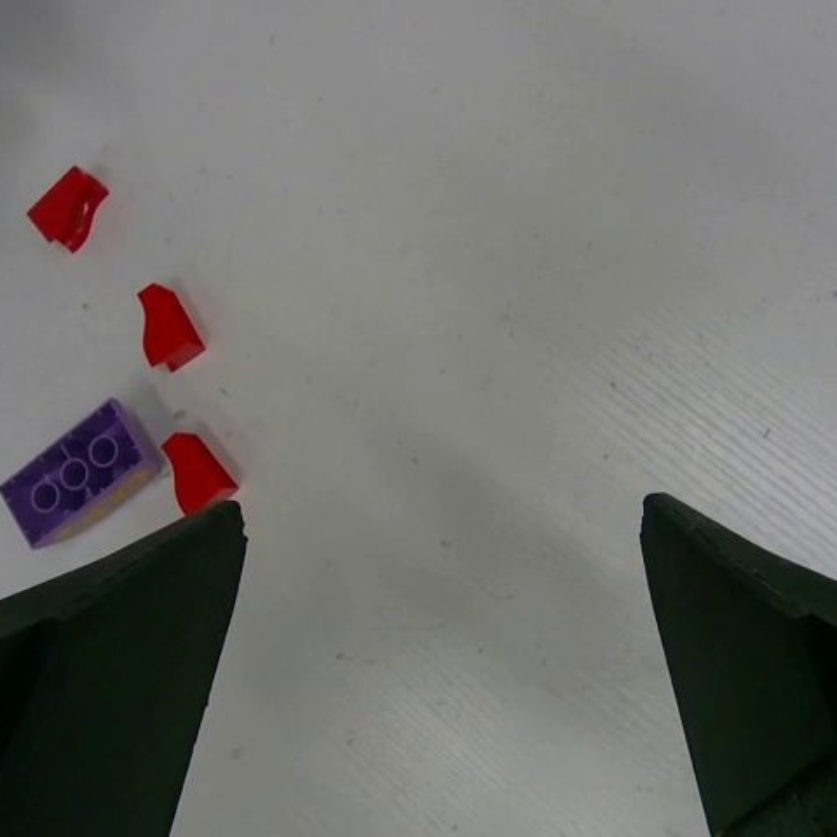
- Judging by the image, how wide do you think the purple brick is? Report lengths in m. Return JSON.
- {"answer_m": 0.035}
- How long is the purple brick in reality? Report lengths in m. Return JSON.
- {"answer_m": 0.065}
